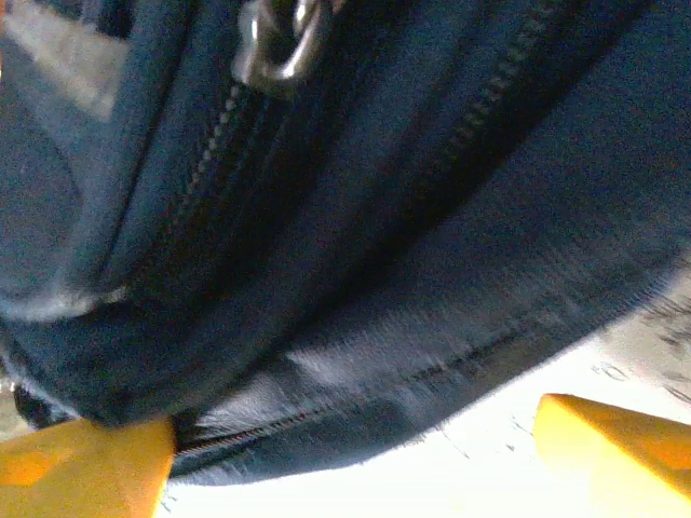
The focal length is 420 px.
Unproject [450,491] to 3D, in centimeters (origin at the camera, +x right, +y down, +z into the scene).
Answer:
(3.5, 7.9, 14.2)

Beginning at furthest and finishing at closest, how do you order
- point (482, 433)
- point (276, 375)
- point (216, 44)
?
point (482, 433)
point (276, 375)
point (216, 44)

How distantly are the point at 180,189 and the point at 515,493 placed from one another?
0.418ft

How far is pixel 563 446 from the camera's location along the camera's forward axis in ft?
0.26

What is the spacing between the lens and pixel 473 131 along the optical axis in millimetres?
72

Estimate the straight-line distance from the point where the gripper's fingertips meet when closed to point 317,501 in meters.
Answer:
0.12

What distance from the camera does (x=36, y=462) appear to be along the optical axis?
0.07 meters

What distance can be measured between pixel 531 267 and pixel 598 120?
26 mm

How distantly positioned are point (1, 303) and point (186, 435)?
0.159ft

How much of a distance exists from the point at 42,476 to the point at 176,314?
1.35 inches

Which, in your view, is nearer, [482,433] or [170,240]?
[170,240]

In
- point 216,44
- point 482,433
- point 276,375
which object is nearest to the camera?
point 216,44

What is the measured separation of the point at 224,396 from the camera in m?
0.09

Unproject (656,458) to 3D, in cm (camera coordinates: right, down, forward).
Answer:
(5.0, 3.3, 6.8)

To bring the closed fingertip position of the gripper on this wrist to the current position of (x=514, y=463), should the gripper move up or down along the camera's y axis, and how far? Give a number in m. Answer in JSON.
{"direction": "down", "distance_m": 0.026}

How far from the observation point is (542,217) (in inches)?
2.79

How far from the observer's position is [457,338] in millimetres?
75

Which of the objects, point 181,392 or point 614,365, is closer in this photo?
point 181,392

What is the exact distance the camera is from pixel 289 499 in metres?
0.20

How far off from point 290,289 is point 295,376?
0.062ft

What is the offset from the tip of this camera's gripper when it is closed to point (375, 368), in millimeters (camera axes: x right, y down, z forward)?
(4, -15, -12)

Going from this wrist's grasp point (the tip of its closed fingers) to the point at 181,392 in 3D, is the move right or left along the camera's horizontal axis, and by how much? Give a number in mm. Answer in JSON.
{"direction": "left", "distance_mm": 34}

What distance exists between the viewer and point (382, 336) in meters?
0.08

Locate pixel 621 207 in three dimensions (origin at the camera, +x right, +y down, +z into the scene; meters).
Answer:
(0.044, -0.008, 0.067)

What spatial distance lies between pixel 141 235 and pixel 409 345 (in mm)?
54

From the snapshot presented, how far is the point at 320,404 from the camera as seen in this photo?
85 millimetres
